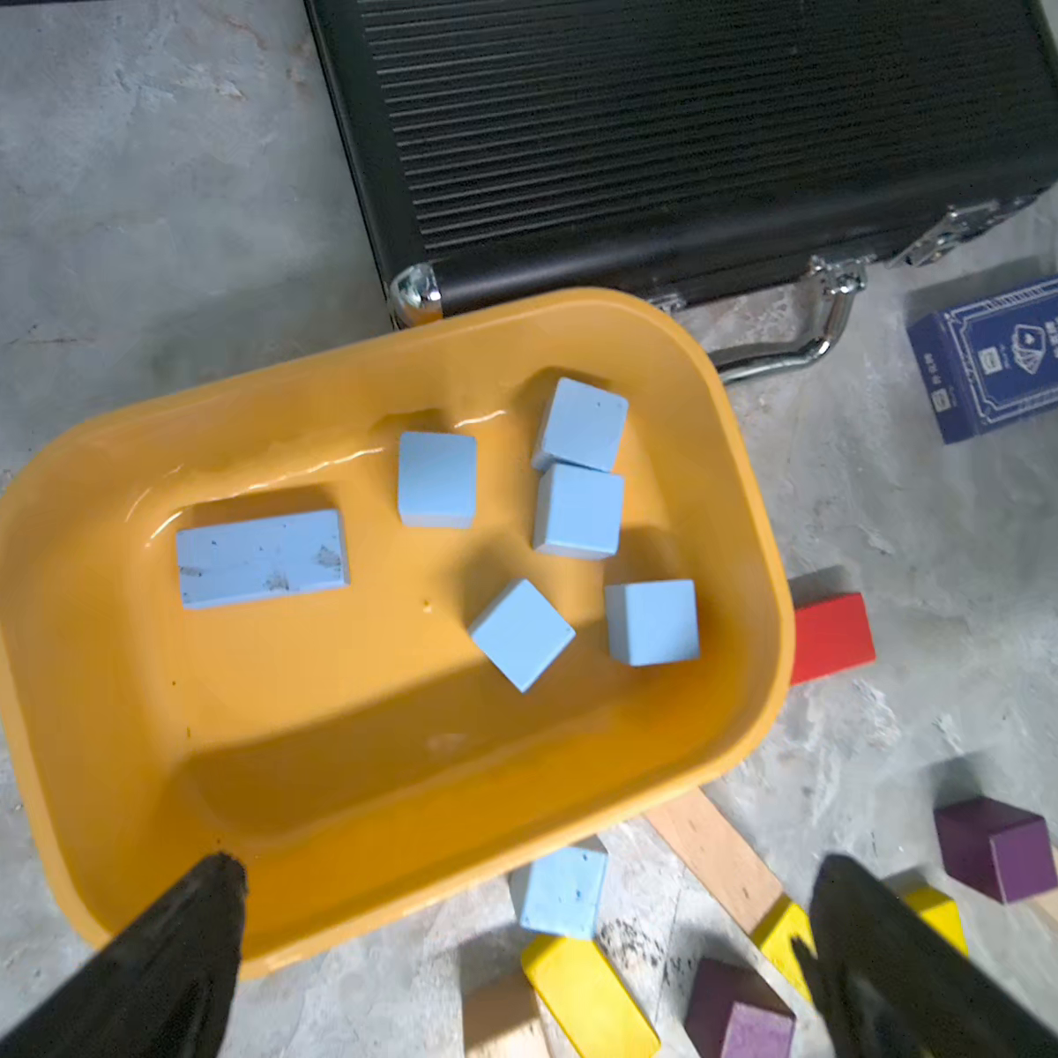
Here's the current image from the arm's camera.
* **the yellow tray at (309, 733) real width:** 165 millimetres.
